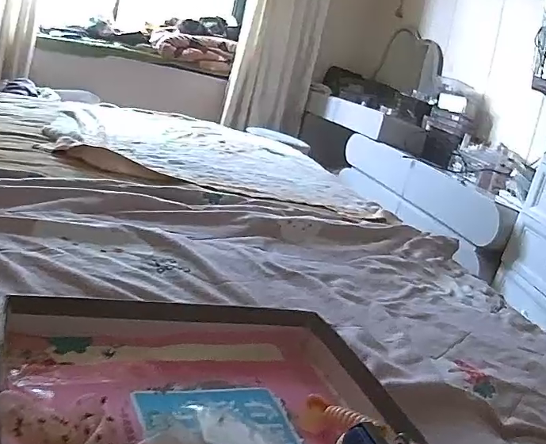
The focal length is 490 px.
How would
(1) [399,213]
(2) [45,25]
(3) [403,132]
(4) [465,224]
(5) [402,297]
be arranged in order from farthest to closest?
1. (2) [45,25]
2. (3) [403,132]
3. (1) [399,213]
4. (4) [465,224]
5. (5) [402,297]

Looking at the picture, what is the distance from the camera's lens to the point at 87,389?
12.75 inches

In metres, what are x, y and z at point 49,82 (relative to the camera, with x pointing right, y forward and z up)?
(-1.275, 2.626, 0.881)

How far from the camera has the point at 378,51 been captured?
3195mm

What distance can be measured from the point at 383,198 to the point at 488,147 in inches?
23.92

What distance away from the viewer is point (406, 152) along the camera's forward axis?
7.574 ft

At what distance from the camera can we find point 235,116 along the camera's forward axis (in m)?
2.932

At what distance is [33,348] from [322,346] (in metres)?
0.272

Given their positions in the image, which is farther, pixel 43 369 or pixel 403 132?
pixel 403 132

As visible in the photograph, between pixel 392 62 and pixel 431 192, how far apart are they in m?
1.367

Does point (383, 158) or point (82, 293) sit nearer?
point (82, 293)

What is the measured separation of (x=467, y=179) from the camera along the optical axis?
2147 millimetres

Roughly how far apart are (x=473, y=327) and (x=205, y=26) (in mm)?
2823

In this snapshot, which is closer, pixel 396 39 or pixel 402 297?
pixel 402 297

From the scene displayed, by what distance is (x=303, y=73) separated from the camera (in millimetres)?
3046

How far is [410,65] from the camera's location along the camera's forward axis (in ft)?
9.404

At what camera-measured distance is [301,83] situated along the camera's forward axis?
3.069 metres

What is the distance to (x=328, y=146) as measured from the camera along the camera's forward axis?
2910mm

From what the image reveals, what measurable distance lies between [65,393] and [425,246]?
821 millimetres

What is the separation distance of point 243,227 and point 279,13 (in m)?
2.434

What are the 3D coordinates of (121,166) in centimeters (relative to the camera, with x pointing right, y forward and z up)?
(-28.5, 90.4, 11.0)

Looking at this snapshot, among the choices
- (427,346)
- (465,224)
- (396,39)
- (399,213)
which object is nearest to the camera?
(427,346)

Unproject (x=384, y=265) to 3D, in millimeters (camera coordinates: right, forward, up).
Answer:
(191, 813, -67)
